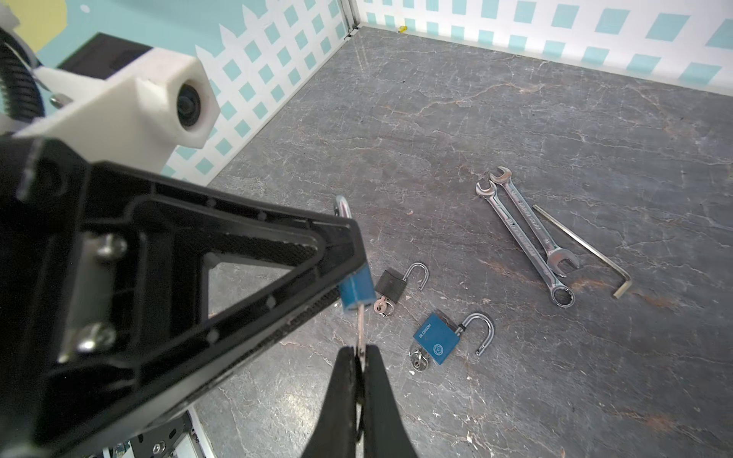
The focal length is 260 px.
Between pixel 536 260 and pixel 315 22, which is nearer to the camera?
pixel 536 260

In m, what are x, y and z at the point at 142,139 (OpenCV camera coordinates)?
(-0.095, -0.033, 0.111)

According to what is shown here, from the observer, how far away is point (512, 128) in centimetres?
38.1

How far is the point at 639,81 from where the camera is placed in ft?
1.167

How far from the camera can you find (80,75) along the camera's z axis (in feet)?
0.333

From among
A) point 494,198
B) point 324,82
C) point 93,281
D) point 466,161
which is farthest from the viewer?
point 324,82

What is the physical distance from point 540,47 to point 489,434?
0.552 metres

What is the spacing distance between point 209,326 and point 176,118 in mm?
94

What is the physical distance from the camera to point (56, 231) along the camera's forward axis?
61 mm

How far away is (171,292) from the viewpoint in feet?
0.256

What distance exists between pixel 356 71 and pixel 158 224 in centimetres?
56.7

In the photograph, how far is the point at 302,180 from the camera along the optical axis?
459 millimetres

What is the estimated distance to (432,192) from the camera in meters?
0.374

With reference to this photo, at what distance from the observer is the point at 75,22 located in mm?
368

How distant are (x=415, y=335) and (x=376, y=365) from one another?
0.747 ft

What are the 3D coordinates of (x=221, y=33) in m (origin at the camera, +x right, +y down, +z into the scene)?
(-0.270, -0.340, 0.499)

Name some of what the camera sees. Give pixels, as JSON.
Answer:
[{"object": "key", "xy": [361, 325]}]

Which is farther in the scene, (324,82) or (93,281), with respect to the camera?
(324,82)
